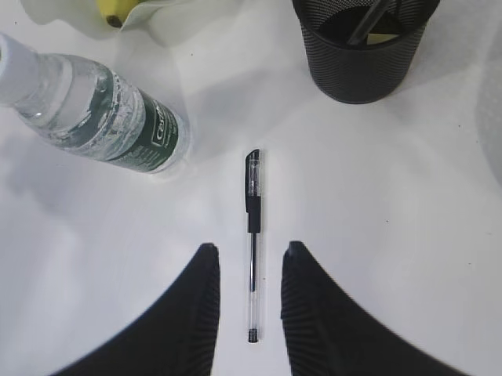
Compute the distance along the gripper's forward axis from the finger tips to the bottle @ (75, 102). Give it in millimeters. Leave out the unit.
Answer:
115
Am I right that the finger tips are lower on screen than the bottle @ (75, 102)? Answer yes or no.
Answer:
yes
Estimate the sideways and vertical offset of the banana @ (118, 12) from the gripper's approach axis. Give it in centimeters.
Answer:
left: 10.3 and up: 6.2
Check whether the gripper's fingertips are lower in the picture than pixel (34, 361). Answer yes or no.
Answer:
no
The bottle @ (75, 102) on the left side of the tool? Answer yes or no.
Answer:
yes
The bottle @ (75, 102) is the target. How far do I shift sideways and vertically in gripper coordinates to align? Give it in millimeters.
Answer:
left: 94 and up: 20
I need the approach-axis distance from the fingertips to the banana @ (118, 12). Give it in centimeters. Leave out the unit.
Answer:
24.9
